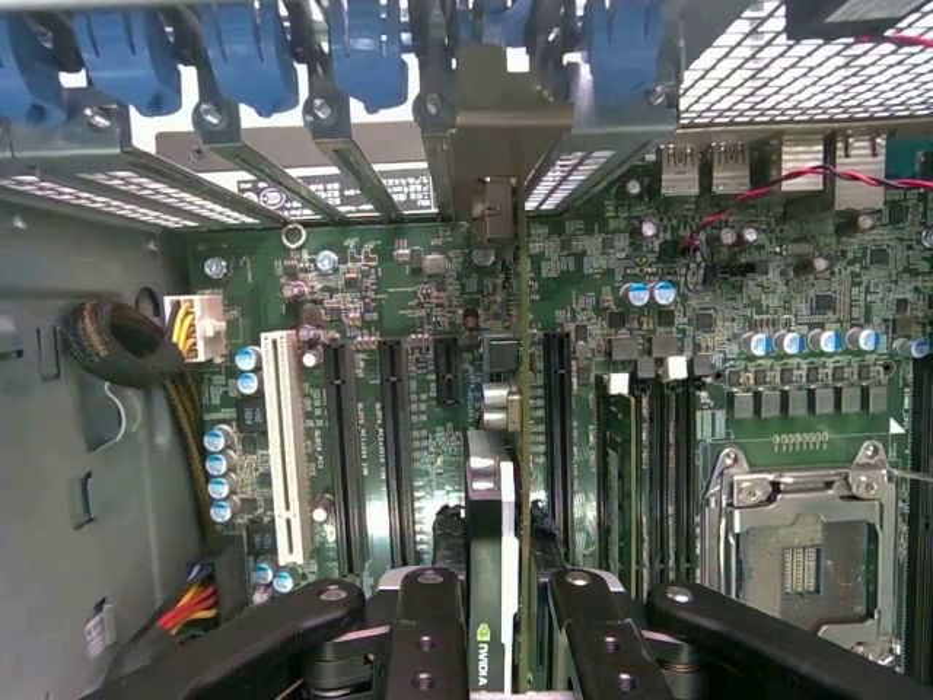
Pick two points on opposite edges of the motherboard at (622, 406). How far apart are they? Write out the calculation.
Real span ≈ 27.4 cm
Opposite edges: (203, 375), (909, 428)
Span in pixels = √((909 - 203)² + (428 - 375)²) = 708 px
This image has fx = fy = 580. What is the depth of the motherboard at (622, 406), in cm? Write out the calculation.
Depth = focal length × real span / span in pixels = 580 × 27.4 / 708 = 22.4 cm
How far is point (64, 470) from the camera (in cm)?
15.5
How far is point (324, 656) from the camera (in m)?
0.091
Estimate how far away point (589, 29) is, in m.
0.092
